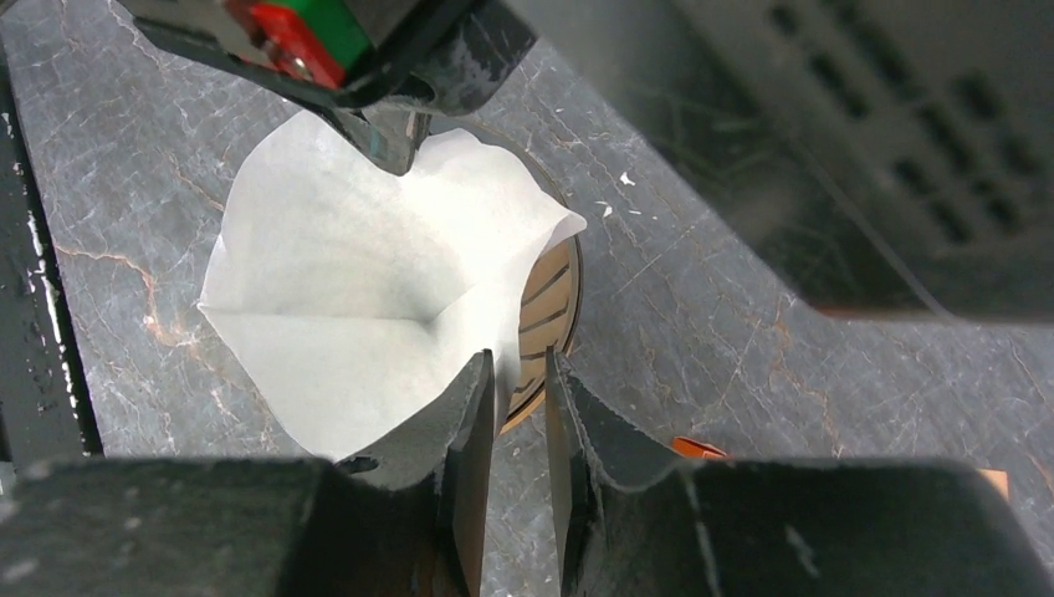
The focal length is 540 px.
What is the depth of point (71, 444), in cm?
30.8
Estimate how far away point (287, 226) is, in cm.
16.2
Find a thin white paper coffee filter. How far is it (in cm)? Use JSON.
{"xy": [371, 261], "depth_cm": 17.3}
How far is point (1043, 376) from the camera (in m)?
0.33
